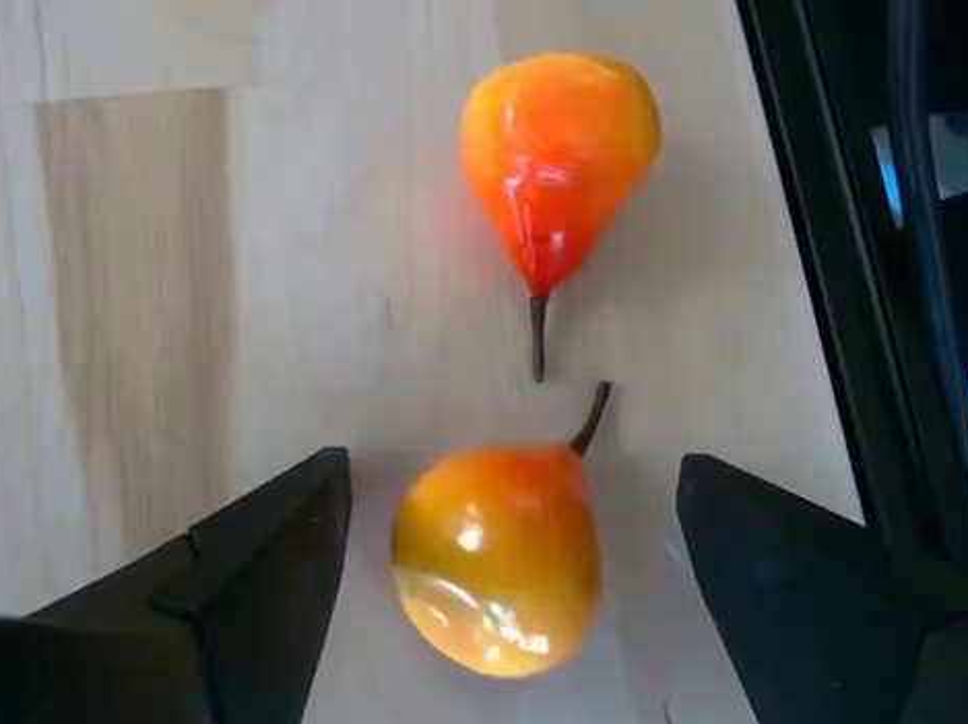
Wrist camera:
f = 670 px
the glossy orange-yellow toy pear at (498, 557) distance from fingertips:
1.7 cm.
